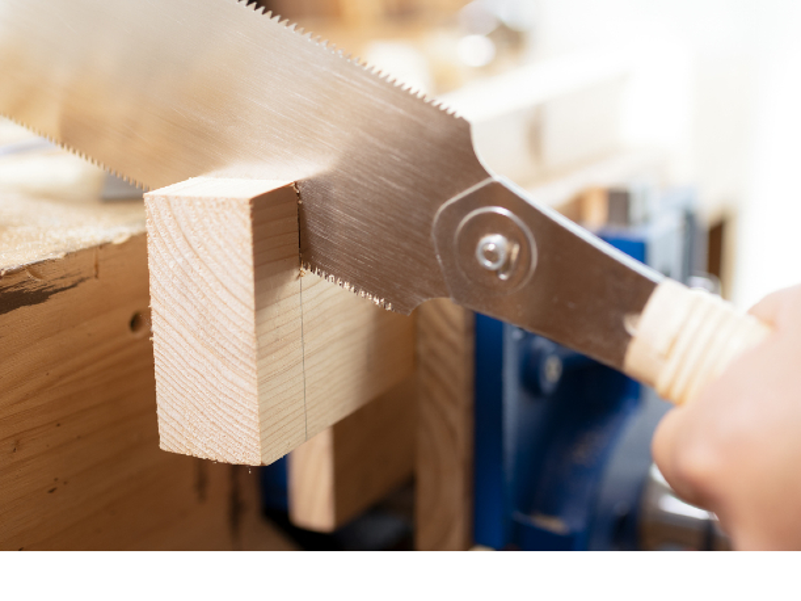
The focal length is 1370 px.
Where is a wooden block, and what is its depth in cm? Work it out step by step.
Pixel: (256, 326)
Edges: (180, 184), (311, 436)
Apparent size = √((311 - 180)² + (436 - 184)²) = 284 px
Physical size ≈ 7.3 cm
Depth = focal length · physical size / apparent size = 1370 · 7.3 / 284 = 35.2 cm
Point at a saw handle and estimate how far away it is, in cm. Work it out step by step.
Pixel: (687, 340)
Edges: (624, 362), (755, 318)
Apparent size = √((755 - 624)² + (362 - 318)²) = 138 px
Physical size ≈ 3.5 cm
Depth = focal length · physical size / apparent size = 1370 · 3.5 / 138 = 34.7 cm
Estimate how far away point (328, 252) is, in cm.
36.2
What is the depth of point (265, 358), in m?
0.350
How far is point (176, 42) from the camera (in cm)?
36.7
